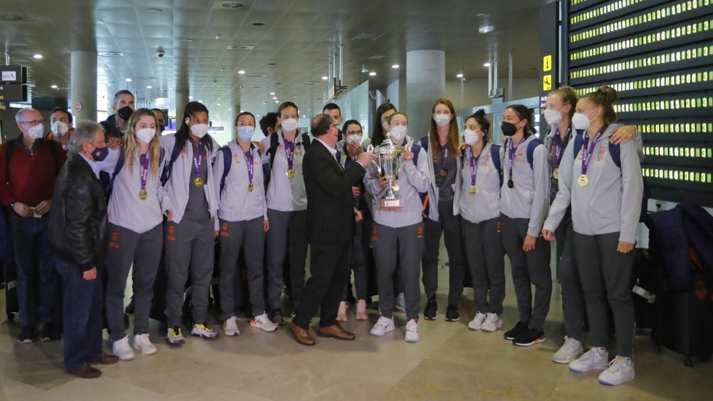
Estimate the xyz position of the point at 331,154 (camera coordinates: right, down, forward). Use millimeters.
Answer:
(-189, -349, 4523)

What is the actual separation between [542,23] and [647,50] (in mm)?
4058

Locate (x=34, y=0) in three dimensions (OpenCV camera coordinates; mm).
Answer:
(-5120, -3184, 9542)

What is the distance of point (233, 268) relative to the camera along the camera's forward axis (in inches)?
195

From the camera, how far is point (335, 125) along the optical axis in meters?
4.70

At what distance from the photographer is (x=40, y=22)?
11165 millimetres

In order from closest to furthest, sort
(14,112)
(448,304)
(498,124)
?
(448,304) < (498,124) < (14,112)

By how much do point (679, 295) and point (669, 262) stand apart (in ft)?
0.84

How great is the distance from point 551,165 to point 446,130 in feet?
3.03

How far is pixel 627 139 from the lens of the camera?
377 cm

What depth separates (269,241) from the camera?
5148 millimetres

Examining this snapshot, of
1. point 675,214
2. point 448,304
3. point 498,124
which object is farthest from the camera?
point 498,124

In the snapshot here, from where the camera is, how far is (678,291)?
13.8 feet

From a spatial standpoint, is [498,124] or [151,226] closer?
[151,226]

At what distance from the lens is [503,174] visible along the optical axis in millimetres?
4857

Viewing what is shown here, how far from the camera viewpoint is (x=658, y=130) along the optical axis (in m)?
4.80

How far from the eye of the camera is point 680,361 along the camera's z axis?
426cm

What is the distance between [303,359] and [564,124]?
105 inches

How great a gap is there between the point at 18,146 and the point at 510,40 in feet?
34.4

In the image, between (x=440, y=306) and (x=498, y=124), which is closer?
(x=440, y=306)

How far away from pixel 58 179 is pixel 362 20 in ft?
26.0

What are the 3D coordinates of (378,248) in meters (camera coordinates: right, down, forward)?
(0.18, 0.39, 4.84)

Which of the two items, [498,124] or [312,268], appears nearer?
[312,268]
